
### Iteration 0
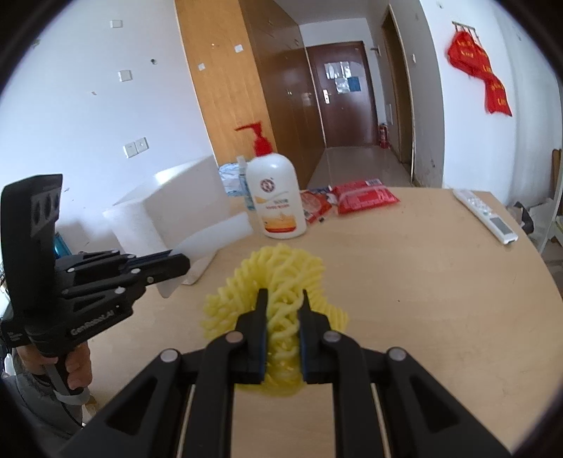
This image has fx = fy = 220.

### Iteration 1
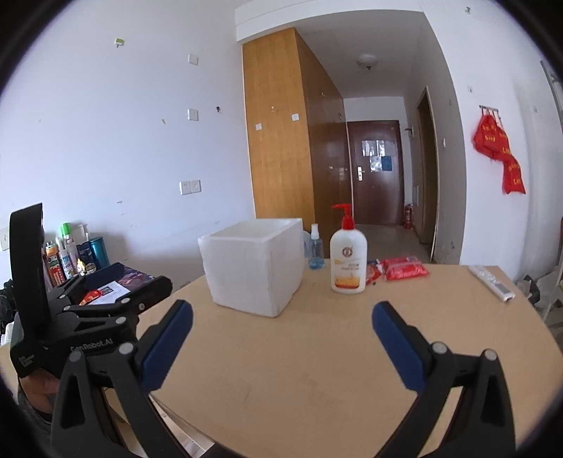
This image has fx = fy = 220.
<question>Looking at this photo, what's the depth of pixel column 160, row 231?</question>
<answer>1128 mm.</answer>
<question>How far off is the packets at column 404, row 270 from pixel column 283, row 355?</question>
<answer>357 mm.</answer>
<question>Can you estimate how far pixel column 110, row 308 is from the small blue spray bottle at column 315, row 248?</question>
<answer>532 mm.</answer>
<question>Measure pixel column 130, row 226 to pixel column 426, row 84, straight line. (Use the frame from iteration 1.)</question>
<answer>2924 mm.</answer>
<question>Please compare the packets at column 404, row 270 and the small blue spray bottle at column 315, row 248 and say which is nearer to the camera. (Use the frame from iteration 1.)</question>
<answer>The packets.</answer>
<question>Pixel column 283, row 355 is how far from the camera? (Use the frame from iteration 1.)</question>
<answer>305 mm.</answer>
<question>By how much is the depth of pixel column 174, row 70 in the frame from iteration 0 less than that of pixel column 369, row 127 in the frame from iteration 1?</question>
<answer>2280 mm.</answer>
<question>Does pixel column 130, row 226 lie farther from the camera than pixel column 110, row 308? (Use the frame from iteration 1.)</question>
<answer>Yes.</answer>
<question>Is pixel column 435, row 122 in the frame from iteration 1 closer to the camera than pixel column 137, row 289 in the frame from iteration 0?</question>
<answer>No.</answer>
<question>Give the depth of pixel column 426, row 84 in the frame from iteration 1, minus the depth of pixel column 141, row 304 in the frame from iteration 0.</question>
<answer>1171 mm.</answer>
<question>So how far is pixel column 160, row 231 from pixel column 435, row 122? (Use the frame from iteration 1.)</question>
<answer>2615 mm.</answer>
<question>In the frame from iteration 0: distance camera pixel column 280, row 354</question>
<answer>77 mm.</answer>
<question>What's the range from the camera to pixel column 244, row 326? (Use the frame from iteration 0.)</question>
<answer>84 mm.</answer>
